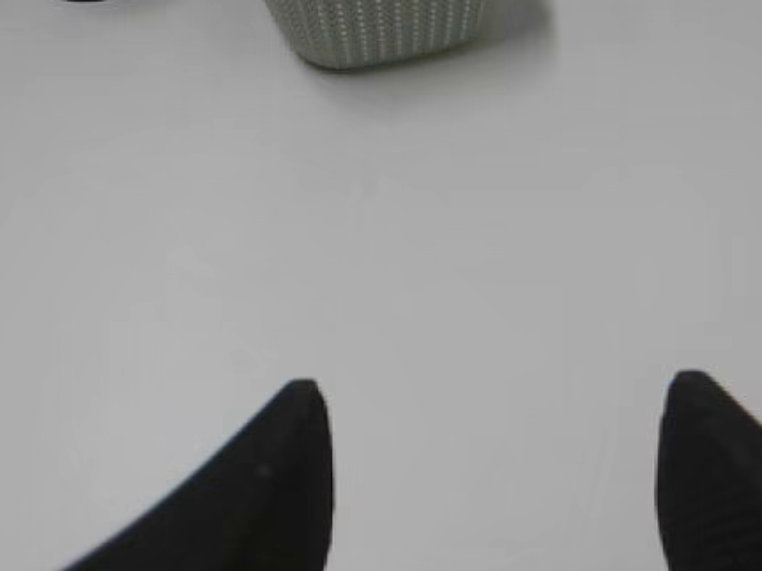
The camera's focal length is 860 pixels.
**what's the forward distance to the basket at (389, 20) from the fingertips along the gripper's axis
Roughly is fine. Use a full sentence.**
The along-axis distance from the fingertips to the basket at (389, 20) works out to 38 cm.

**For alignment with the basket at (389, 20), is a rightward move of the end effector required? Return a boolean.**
False

